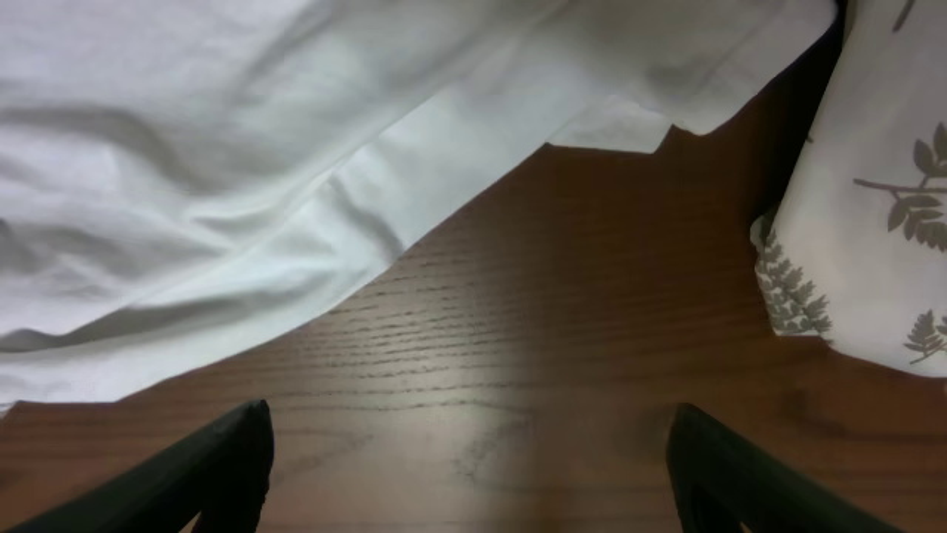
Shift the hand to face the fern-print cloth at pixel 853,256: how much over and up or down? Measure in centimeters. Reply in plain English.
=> Needs 13.7 centimetres to the right and 0.3 centimetres up to point at the fern-print cloth at pixel 853,256.
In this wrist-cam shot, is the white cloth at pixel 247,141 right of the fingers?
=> nope
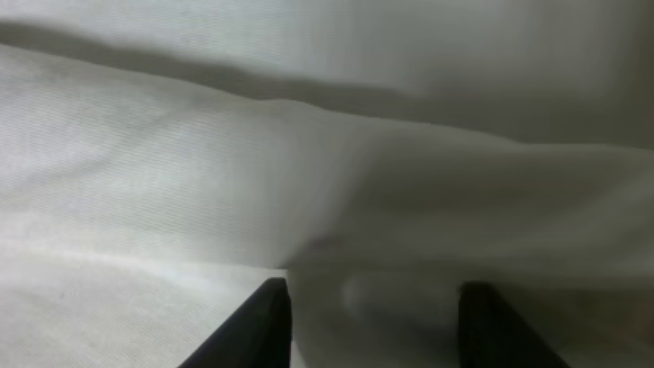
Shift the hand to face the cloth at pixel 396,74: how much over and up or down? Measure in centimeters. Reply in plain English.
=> Needs 0.4 centimetres to the right and 4.0 centimetres up to point at the cloth at pixel 396,74.
